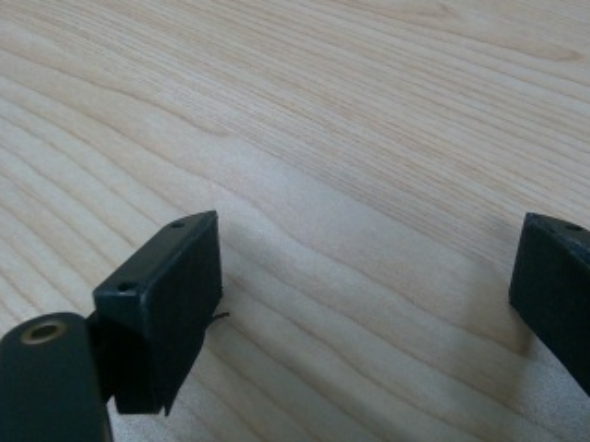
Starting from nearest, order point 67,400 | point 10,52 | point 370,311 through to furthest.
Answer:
point 67,400 → point 370,311 → point 10,52

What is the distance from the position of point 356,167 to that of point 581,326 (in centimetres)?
7.3

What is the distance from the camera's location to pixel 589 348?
0.210ft

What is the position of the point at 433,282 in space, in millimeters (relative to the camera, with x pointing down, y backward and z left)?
(16, -103, -37)

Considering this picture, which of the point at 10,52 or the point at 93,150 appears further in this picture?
the point at 10,52

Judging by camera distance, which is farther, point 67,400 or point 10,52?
point 10,52

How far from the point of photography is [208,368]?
0.097 metres

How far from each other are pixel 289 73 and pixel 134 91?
0.054 metres

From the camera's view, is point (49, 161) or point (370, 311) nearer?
point (370, 311)

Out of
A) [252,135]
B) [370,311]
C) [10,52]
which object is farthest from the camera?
[10,52]

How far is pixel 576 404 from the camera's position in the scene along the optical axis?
0.086 meters

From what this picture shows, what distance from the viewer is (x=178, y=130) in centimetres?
13.4

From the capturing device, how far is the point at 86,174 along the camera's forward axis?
128 millimetres

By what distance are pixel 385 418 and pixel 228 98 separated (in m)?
0.108

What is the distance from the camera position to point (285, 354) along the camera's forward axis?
9.7 centimetres

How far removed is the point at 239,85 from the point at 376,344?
0.320 ft

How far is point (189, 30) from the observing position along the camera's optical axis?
6.20 inches

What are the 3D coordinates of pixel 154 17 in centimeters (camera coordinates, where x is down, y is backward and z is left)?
(-8.0, -16.2, 5.5)

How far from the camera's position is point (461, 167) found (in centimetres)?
11.9

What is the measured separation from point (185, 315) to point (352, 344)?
43 millimetres

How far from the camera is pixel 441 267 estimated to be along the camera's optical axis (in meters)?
0.105

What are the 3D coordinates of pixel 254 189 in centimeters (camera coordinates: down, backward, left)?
(-0.9, -12.1, 1.2)

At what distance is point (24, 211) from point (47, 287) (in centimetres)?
2.7
